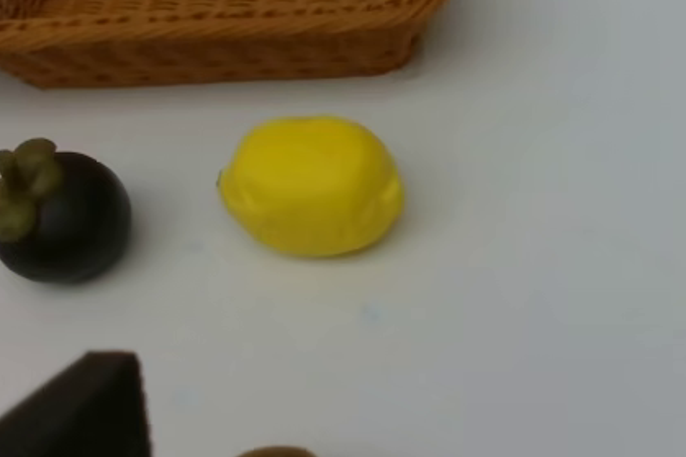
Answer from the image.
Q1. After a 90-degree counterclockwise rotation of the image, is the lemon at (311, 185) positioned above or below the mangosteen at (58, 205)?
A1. above

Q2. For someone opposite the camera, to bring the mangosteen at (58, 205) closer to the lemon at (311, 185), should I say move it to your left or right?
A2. left

